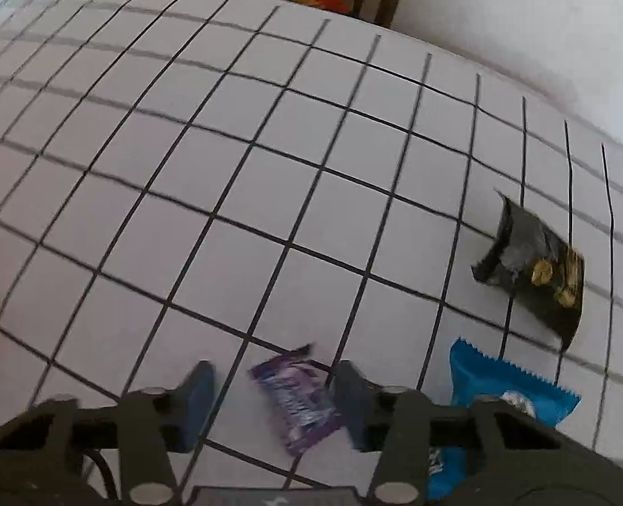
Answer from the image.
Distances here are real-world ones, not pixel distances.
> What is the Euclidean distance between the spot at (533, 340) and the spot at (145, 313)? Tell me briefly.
approx 0.185m
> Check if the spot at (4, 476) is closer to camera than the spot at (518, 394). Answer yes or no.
yes
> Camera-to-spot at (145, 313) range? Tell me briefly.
Depth: 0.168m.
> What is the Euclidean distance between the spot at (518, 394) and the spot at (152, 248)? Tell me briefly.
My estimate is 0.170m.
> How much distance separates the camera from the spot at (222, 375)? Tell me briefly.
The depth is 0.162m.
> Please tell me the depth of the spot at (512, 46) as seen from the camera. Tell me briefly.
0.789m, roughly.
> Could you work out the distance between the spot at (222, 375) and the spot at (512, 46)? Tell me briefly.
I'd say 0.957m.
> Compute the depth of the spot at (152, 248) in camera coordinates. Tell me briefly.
About 0.181m from the camera.
